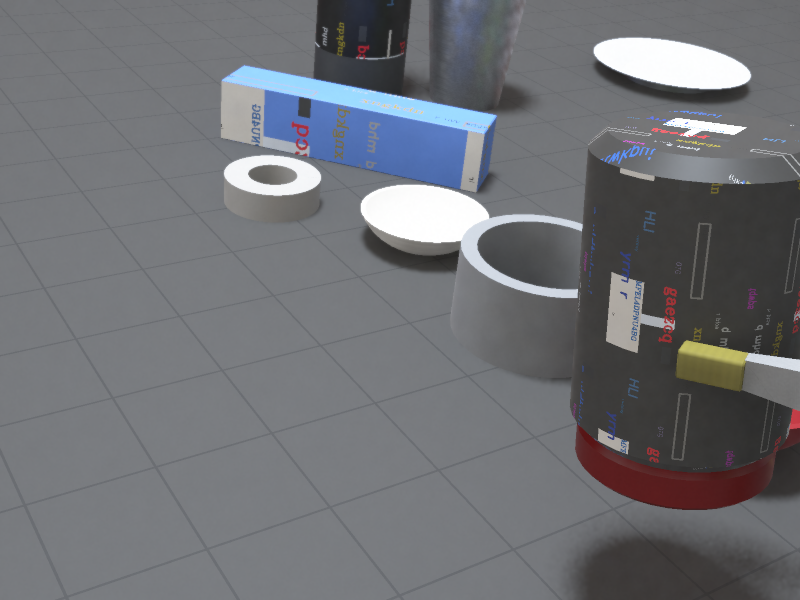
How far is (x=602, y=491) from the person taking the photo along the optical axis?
1.534 ft

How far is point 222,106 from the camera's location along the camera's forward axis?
76.0cm

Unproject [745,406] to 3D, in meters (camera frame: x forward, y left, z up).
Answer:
(0.338, -0.112, -0.034)

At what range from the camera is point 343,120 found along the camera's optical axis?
0.74 metres

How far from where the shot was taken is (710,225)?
314mm

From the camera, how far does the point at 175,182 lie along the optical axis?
70.1cm

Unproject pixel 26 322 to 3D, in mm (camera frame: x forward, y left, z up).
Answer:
(540, 192, -12)

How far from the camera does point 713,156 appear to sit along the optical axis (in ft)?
1.03

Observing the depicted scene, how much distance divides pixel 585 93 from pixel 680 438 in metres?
0.65

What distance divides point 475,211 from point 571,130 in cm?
22.8

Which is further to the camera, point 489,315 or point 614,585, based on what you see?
point 489,315

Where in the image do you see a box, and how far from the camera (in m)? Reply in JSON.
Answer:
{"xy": [358, 127], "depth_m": 0.735}

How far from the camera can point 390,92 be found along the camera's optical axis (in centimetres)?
86.5

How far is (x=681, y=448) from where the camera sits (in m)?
0.34

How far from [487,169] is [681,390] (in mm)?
438

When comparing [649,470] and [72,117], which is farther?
[72,117]

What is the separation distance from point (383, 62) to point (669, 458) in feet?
1.85

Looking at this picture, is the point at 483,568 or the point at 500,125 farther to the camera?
the point at 500,125
